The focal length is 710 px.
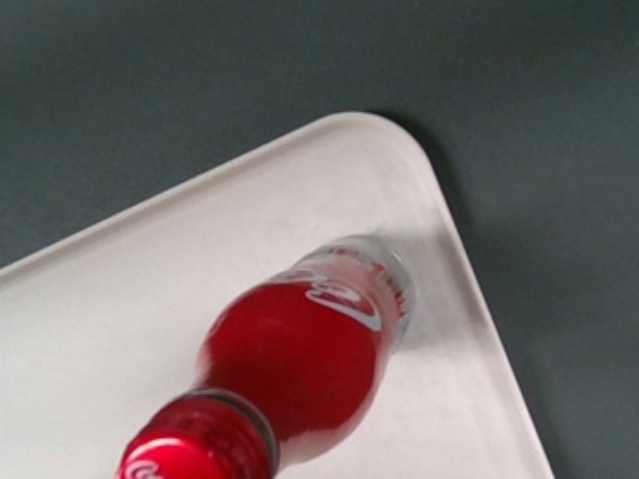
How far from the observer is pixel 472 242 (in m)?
0.293

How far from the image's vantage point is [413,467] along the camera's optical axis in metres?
0.308

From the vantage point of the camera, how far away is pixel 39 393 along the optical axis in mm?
341

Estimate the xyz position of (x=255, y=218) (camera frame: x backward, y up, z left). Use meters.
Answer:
(-0.309, 0.008, 0.027)

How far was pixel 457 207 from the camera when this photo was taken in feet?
0.958

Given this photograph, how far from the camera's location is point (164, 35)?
0.307m

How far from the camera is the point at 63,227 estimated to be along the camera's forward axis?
32.8 cm

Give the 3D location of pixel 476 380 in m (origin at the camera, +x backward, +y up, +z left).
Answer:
(-0.298, -0.060, -0.067)

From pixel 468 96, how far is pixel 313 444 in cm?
16.4

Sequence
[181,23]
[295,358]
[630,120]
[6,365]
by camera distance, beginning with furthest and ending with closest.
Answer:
[6,365] → [181,23] → [630,120] → [295,358]

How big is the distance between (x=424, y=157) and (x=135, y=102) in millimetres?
126

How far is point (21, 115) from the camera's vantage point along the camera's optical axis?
32.4 centimetres

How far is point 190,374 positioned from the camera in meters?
0.324

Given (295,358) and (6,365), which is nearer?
(295,358)

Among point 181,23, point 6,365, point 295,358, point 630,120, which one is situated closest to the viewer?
point 295,358

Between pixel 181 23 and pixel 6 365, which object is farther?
pixel 6 365

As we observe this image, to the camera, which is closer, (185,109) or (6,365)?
(185,109)

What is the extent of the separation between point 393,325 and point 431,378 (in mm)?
70

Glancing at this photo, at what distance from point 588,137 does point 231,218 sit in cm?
15.0

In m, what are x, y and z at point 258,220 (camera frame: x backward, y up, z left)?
(-0.308, 0.008, 0.026)

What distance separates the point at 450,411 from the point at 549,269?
0.074m

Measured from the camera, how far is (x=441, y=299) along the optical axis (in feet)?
0.973

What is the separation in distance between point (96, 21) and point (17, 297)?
131 mm
